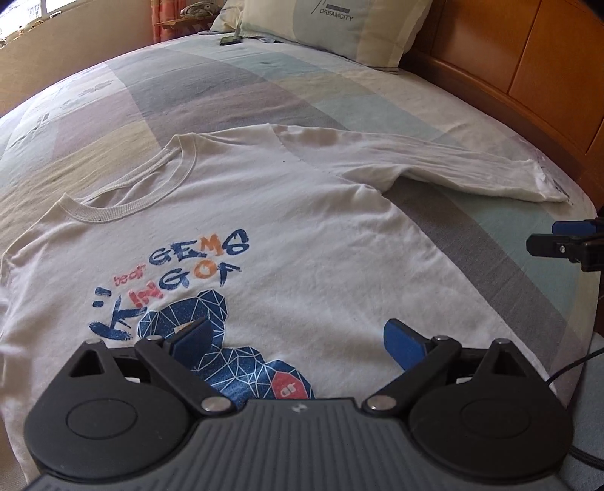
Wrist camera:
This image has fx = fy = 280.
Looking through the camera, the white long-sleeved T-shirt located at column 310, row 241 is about 22.9 cm away.
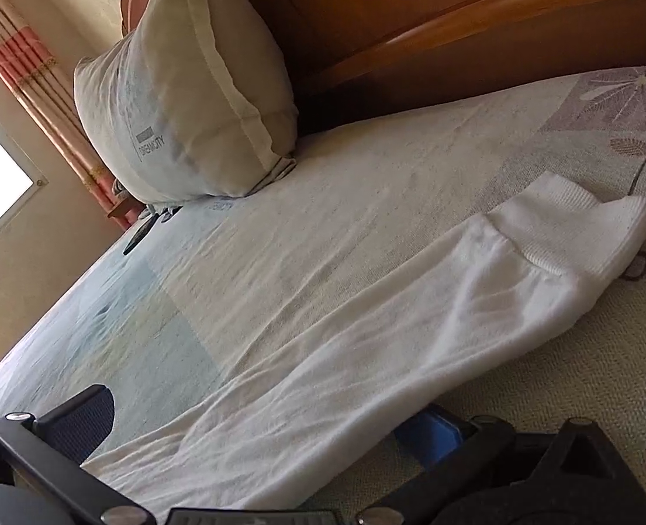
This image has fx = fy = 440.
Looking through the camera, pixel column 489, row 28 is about 30.0 cm away.
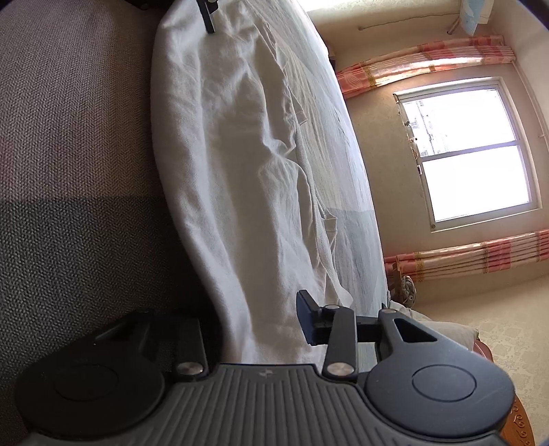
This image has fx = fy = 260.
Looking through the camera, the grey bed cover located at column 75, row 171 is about 7.9 cm away.
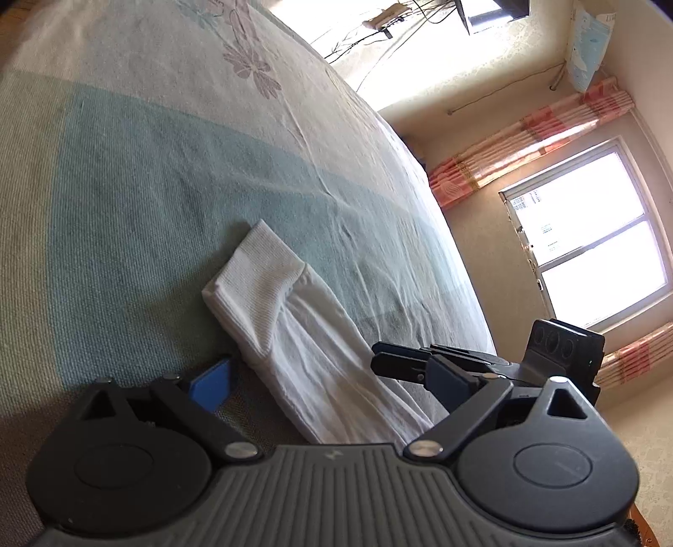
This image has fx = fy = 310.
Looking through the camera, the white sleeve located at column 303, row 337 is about 18.8 cm away.
